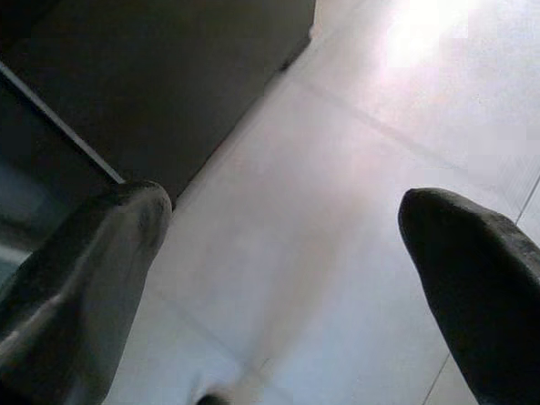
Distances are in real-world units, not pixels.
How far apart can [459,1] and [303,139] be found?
1.743 feet

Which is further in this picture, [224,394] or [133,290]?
[224,394]

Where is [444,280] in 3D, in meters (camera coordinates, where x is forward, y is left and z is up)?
(0.083, -0.039, -0.018)

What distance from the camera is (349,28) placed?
902 millimetres

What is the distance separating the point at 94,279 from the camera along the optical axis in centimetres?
6.3

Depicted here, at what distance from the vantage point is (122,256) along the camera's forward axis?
2.88 inches

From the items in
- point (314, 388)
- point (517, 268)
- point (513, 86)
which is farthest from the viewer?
point (513, 86)

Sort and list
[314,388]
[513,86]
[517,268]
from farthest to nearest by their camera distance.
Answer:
[513,86] → [314,388] → [517,268]

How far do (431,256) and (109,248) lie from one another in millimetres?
72

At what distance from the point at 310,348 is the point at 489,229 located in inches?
25.13

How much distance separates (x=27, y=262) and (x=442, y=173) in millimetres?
828

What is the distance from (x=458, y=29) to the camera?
34.53 inches

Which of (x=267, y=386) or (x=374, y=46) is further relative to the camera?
(x=374, y=46)

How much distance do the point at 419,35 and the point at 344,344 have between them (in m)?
0.725

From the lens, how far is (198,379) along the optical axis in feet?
2.121

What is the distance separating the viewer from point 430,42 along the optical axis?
87.3 cm

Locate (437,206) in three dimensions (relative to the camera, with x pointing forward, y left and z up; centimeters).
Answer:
(8.8, -4.0, -0.1)

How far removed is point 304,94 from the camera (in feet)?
2.828

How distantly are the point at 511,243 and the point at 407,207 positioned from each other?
1.34 inches

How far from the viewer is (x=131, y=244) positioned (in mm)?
77

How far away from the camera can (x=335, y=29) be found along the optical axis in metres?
0.904

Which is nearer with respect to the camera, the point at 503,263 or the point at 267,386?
the point at 503,263

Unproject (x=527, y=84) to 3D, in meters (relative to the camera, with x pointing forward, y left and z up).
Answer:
(0.834, -0.583, 0.268)
